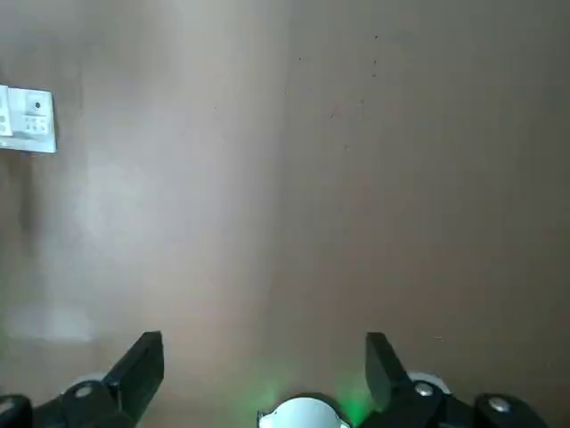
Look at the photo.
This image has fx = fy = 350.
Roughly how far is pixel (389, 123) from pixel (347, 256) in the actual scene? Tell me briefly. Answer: The distance from pixel (389, 123) to pixel (347, 256) is 9.4 in.
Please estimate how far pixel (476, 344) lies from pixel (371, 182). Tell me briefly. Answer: Going straight from pixel (476, 344) to pixel (371, 182) covers 15.1 in.
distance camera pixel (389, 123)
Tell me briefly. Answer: In this image, the depth of pixel (389, 123) is roughly 22.1 in.
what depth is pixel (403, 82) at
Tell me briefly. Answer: From where the picture was taken, pixel (403, 82) is about 21.4 in away.
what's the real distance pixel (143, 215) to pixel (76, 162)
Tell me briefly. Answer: Pixel (143, 215) and pixel (76, 162) are 5.7 in apart.
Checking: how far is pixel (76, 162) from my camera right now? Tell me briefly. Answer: Pixel (76, 162) lies at roughly 23.4 in from the camera.
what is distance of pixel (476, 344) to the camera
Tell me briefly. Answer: The camera is separated from pixel (476, 344) by 25.9 in.
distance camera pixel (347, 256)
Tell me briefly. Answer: The distance from the camera to pixel (347, 256) is 24.4 in.
